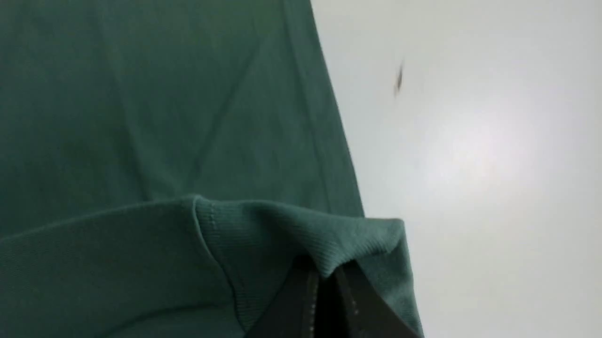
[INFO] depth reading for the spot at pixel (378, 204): 307mm
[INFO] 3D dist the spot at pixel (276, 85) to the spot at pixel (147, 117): 89mm
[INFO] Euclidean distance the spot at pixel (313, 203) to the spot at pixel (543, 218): 177mm
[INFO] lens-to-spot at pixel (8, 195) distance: 269mm
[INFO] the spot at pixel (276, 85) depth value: 300mm
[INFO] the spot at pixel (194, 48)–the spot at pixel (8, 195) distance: 151mm
